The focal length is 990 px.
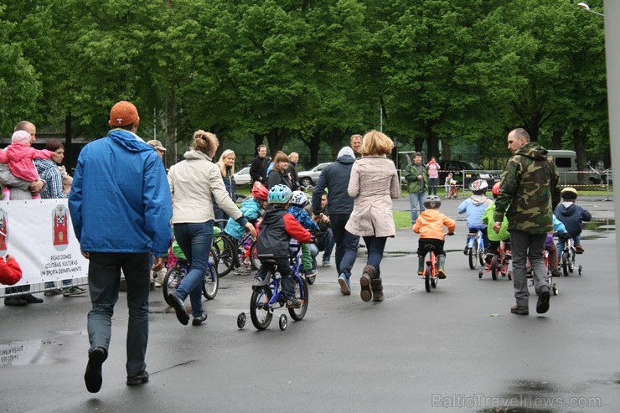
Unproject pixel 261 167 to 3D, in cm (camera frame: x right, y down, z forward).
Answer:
(-111, -91, 2280)

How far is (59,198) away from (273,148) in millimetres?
46222

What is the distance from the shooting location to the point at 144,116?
58.0 meters

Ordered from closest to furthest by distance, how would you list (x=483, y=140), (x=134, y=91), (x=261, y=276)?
(x=261, y=276), (x=134, y=91), (x=483, y=140)

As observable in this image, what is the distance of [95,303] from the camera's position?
7172mm

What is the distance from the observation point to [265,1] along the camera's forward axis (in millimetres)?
56500

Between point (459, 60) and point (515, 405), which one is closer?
point (515, 405)

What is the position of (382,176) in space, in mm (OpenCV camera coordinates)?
(882, -367, 11984)

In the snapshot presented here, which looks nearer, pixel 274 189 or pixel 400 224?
pixel 274 189

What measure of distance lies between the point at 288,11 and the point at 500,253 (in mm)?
45372

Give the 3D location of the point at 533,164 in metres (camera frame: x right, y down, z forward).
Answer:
(2.43, -0.46, 10.73)

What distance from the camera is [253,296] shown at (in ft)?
32.3

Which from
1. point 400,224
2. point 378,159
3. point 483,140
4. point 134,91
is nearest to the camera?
point 378,159

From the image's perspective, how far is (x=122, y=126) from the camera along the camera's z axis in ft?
24.0

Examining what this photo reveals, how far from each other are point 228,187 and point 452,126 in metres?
40.1

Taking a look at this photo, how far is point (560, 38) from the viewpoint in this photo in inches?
2413

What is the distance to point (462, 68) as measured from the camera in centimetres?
5578

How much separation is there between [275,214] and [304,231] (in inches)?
14.0

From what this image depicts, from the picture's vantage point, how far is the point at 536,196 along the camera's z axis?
1064 cm

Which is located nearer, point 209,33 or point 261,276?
point 261,276

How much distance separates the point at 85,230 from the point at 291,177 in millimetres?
13285

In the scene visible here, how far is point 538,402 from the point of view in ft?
21.6

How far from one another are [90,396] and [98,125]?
51078 mm
